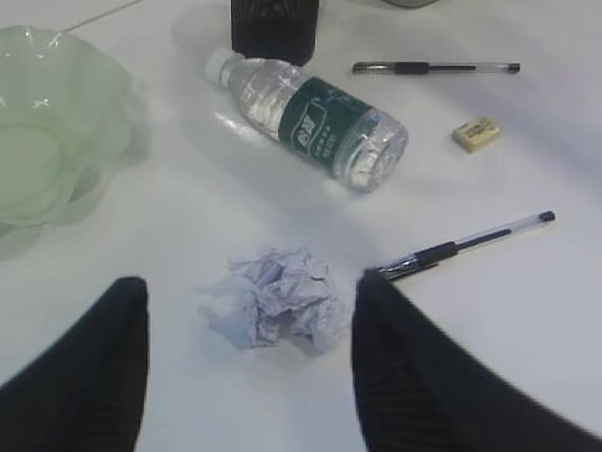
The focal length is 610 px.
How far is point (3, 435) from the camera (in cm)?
6.9
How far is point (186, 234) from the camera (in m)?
0.445
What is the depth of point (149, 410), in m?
0.362
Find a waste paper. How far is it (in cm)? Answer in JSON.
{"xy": [278, 299], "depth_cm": 37.2}
